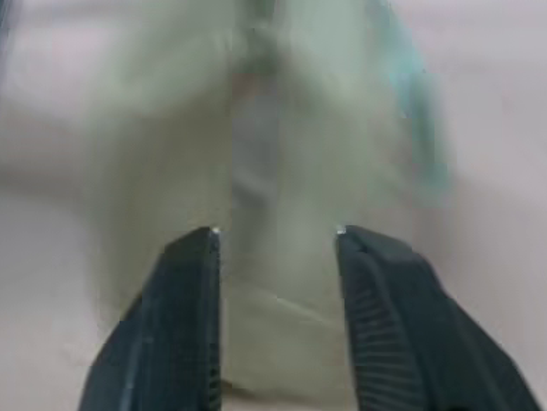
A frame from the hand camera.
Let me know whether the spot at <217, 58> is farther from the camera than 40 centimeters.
No.
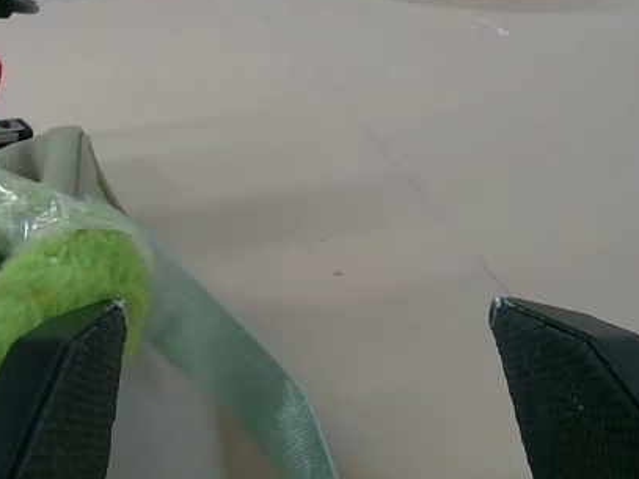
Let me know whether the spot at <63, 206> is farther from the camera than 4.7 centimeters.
Yes.
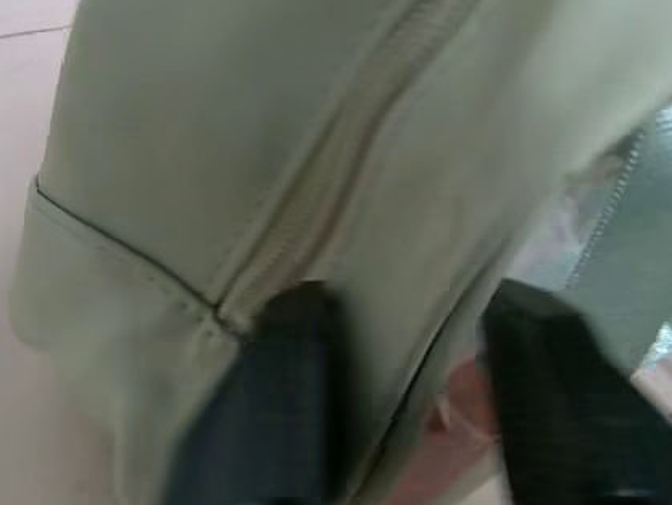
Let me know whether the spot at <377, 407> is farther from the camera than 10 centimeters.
No.
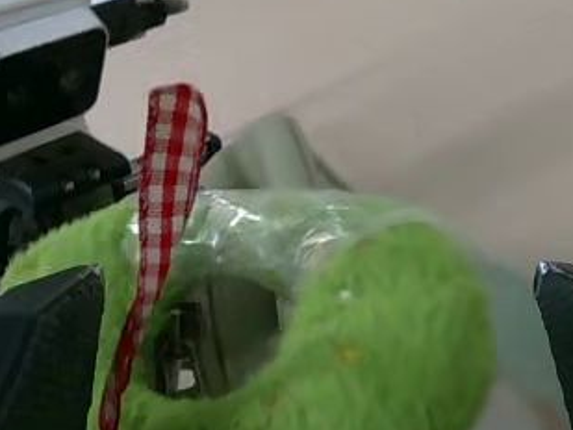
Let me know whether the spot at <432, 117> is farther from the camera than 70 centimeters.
No.
